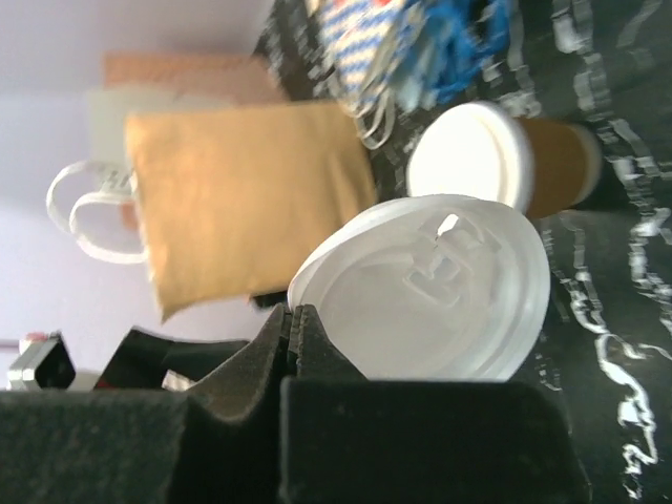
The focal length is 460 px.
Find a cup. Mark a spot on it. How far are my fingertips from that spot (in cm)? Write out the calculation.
Where the fingertips would meet: at (292, 310), depth ≈ 14.9 cm
Cup: at (518, 162), depth ≈ 25.2 cm
Ahead = object depth - fingertip depth = 25.2 - 14.9 = 10.3 cm
Right of the fingertips ≈ 12.0 cm
Down from the fingertips ≈ -7.0 cm
Distance = sqrt(ahead^2 + right^2 + down^2) = sqrt(10.3^2 + 12.0^2 + (-7.0)^2) = 17.3 cm
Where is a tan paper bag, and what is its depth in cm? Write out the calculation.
Location: (252, 173)
Edge pixels: (140, 219), (369, 166)
Apparent size = sqrt((369 - 140)^2 + (219 - 166)^2) = 235 px
Actual size ≈ 27.1 cm
Depth = focal length * actual size / apparent size = 460 * 27.1 / 235 = 53.0 cm
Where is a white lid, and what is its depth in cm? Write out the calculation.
Location: (428, 299)
Edge pixels: (291, 284), (548, 290)
Apparent size = sqrt((548 - 291)^2 + (290 - 284)^2) = 257 px
Actual size ≈ 9.2 cm
Depth = focal length * actual size / apparent size = 460 * 9.2 / 257 = 16.5 cm
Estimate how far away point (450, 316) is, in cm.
16.9
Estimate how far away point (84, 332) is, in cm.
88.7
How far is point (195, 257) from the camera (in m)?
0.460
